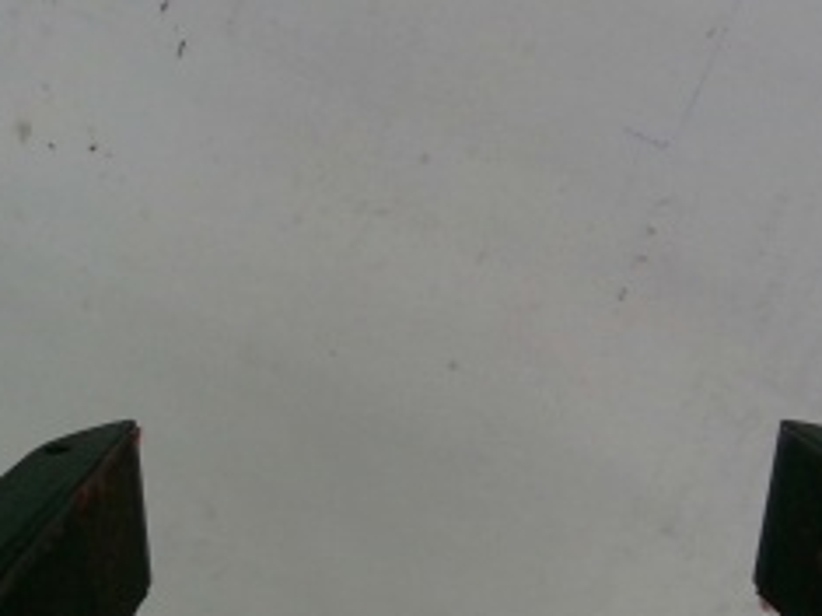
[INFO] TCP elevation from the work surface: 0.133m
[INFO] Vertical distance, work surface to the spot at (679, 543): 0.000m
